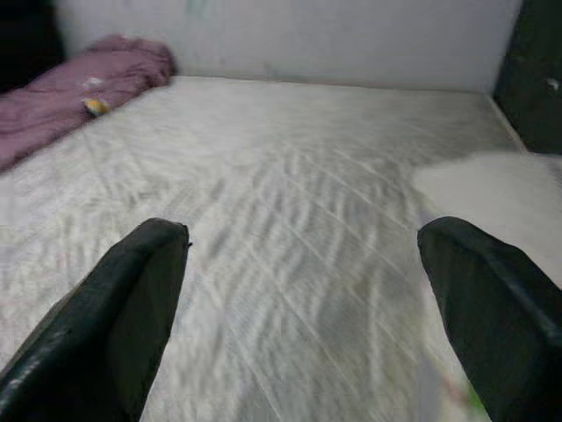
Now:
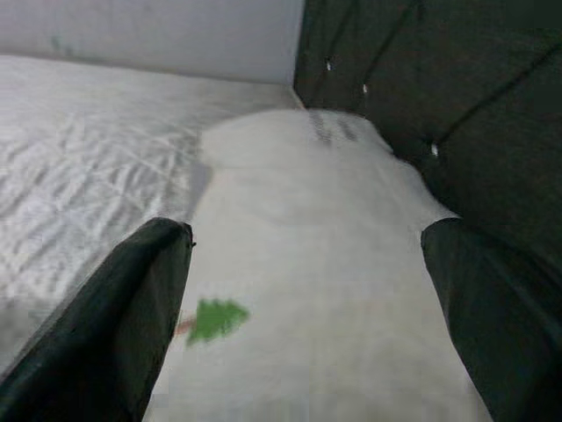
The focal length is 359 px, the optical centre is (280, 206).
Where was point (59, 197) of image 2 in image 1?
[295, 223]
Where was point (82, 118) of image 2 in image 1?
[297, 141]
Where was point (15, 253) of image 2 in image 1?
[276, 274]
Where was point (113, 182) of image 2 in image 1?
[333, 211]
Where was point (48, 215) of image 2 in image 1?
[292, 241]
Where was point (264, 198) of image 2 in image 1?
hidden
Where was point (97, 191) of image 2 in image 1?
[322, 219]
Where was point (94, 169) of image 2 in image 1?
[316, 196]
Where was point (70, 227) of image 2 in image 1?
[310, 254]
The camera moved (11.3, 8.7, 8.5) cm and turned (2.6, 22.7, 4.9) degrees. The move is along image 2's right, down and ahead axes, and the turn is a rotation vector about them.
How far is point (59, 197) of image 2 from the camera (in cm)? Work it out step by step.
Same point in image 1: (295, 223)
Lens distortion: small
Without the rotation = (295, 223) rotated by (-2.6, -22.7, -4.9) degrees = (149, 246)
Parallax in x = 149 − 59 = 90 px
Pixels from centre = 149 − 280 = -131 px
Depth = (focal length × move right − pixels from centre × move ahead) / parallax = (359 × 11.3 − (-131) × 8.5) / 90 = (4056.7 − (-1113.5)) / 90 = 5170.2 / 90 = 57.4 cm
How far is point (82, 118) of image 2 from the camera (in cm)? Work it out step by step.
Same point in image 1: (297, 141)
Lens distortion: small
Without the rotation = (297, 141) rotated by (-2.6, -22.7, -4.9) degrees = (145, 159)
Parallax in x = 145 − 82 = 63 px
Pixels from centre = 145 − 280 = -135 px
Depth = (focal length × move right − pixels from centre × move ahead) / parallax = (359 × 11.3 − (-135) × 8.5) / 63 = (4056.7 − (-1147.5)) / 63 = 5204.2 / 63 = 82.6 cm
